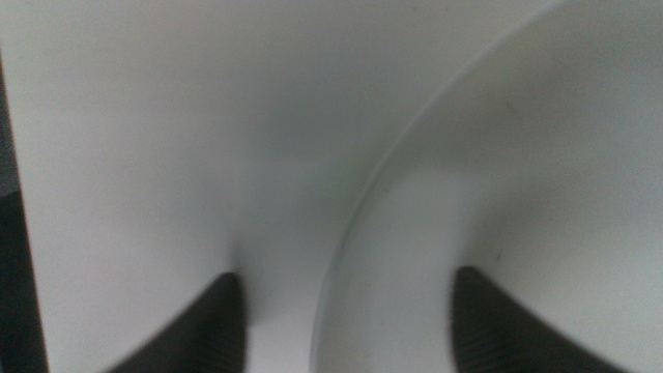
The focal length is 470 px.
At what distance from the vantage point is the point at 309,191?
0.375 feet

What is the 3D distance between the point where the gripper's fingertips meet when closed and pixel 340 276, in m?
0.007

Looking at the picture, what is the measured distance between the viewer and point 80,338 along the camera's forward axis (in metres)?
0.125

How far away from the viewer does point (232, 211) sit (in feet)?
0.384

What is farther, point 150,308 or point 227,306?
point 150,308

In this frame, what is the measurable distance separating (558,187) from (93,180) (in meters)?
0.114

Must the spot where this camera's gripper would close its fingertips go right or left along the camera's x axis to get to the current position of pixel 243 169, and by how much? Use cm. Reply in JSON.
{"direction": "left", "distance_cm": 2.6}

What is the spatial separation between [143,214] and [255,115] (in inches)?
1.49

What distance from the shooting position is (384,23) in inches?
4.19

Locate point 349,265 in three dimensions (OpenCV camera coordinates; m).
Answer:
(0.003, 0.019, 0.119)

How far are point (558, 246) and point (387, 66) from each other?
6.4 centimetres

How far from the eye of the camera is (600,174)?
11.5 centimetres

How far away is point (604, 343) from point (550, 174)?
5.2cm

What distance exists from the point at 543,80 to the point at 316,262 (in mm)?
69

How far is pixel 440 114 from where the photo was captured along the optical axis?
110 millimetres

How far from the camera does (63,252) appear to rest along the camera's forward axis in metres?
0.119

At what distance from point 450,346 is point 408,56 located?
7.2cm

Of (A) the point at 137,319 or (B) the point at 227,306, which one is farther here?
(A) the point at 137,319

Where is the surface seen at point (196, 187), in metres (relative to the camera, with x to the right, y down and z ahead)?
(-0.035, 0.000, 0.116)

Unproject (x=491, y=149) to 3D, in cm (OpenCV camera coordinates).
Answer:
(3.7, -0.9, 11.2)

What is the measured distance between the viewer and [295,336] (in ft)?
0.404

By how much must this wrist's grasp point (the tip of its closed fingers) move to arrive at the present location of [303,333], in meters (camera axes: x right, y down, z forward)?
(-0.012, 0.009, 0.003)

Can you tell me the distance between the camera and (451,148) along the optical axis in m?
0.112
